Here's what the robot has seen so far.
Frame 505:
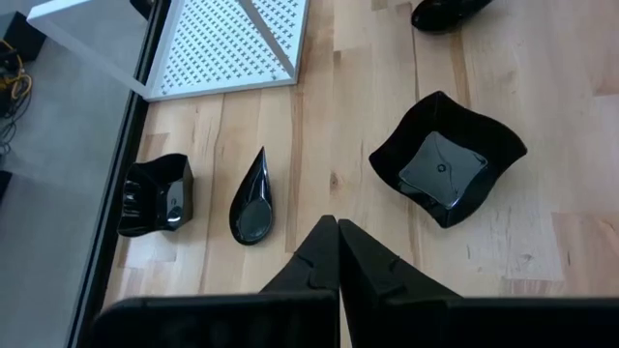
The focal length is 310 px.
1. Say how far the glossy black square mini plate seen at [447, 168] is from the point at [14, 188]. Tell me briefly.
roughly 273 cm
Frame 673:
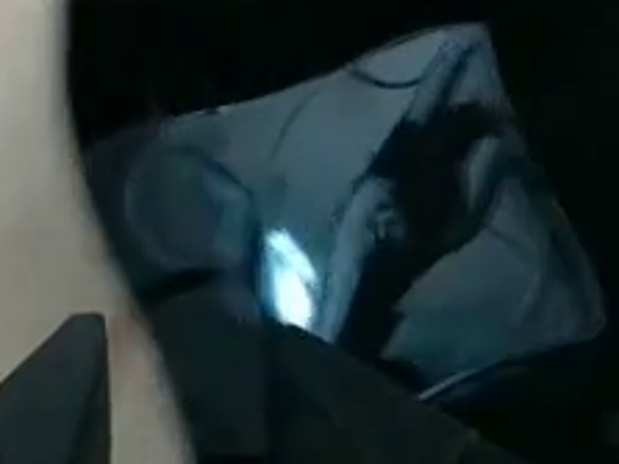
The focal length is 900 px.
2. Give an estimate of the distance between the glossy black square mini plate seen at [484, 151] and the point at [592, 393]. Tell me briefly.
Around 4 cm.
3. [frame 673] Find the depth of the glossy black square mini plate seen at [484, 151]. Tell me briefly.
About 14 cm from the camera.
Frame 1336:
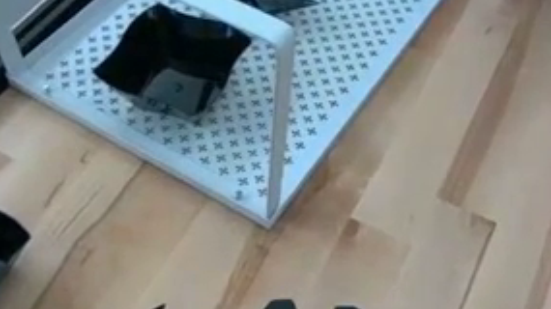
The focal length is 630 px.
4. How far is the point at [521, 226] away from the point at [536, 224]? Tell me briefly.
approx 1 cm
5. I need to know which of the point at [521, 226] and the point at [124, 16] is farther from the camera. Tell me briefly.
Looks like the point at [124, 16].
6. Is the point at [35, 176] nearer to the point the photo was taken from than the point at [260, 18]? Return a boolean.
False
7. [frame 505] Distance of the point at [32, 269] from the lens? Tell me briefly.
Approximately 174 cm.
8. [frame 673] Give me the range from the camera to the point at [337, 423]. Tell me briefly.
The depth is 8 cm.
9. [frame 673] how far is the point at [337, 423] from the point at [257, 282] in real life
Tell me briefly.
Looks like 5 cm.
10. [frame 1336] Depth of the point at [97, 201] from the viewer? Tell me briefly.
Roughly 41 cm.
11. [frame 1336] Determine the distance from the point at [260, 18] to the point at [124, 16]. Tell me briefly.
They're about 26 cm apart.
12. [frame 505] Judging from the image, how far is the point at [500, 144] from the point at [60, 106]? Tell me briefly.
Looks like 274 cm.
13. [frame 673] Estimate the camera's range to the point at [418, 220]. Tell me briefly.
It's about 14 cm away.
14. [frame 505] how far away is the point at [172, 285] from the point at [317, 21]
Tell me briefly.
It comes to 34 cm.
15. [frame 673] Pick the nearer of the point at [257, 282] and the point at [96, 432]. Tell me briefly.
Pretty sure it's the point at [96, 432].
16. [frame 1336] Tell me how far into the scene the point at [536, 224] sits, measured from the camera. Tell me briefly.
Maybe 41 cm.
